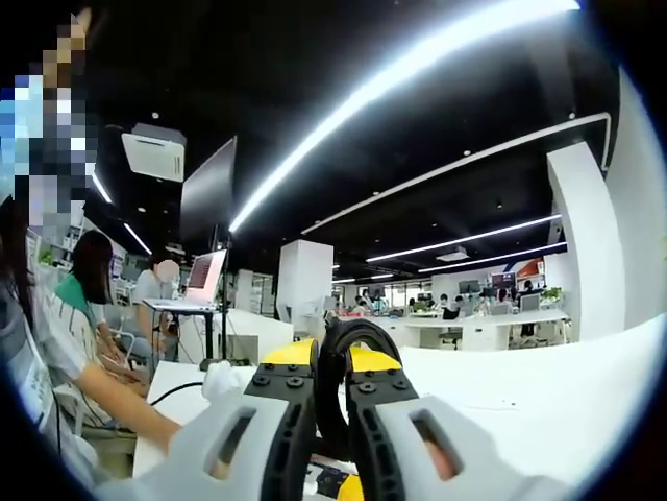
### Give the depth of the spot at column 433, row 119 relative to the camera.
I'd estimate 1.895 meters.

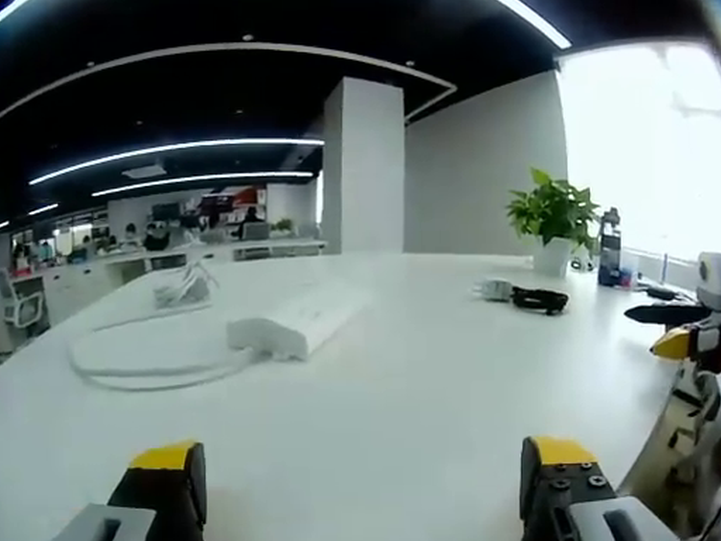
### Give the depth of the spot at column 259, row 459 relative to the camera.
I'd estimate 0.117 meters.

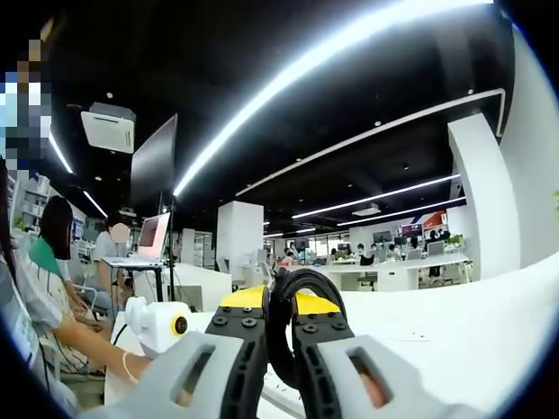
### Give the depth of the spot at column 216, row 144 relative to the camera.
I'd estimate 2.697 meters.

